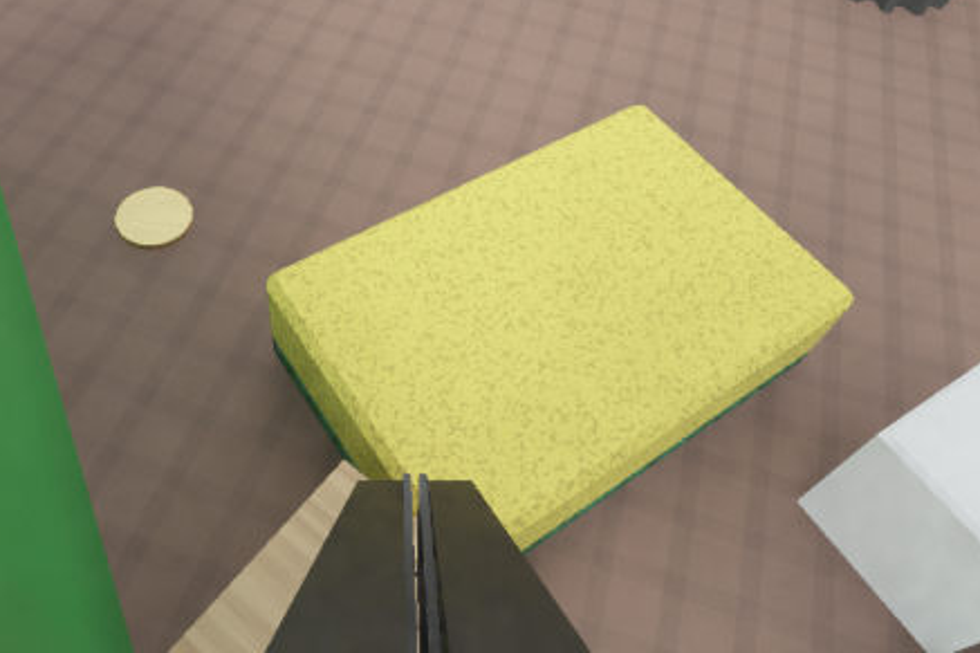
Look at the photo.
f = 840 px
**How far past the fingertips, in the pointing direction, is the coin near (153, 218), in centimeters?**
Around 11.6 cm

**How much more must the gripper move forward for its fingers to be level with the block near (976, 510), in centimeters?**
Around 4.0 cm

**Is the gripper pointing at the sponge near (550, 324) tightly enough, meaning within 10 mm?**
No

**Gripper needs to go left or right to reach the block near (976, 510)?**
Right

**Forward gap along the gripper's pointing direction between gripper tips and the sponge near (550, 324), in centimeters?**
Around 7.1 cm

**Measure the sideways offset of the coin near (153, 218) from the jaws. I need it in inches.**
Left 2.4 in

